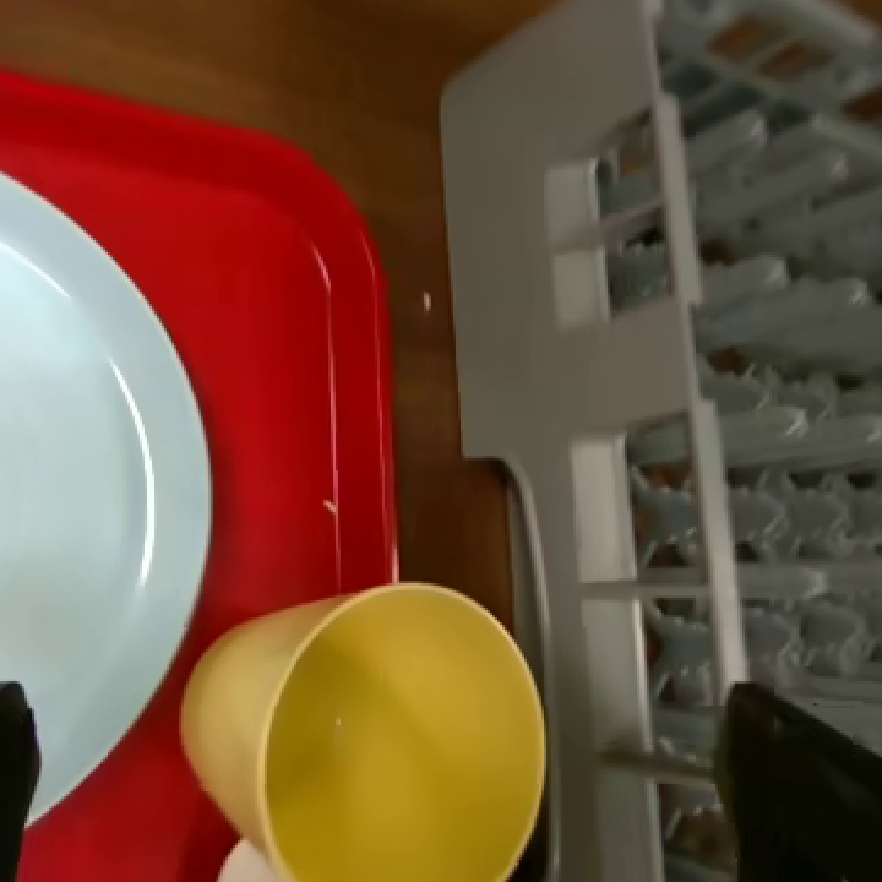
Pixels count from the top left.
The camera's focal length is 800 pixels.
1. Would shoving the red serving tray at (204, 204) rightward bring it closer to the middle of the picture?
Yes
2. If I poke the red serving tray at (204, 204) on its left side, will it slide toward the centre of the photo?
Yes
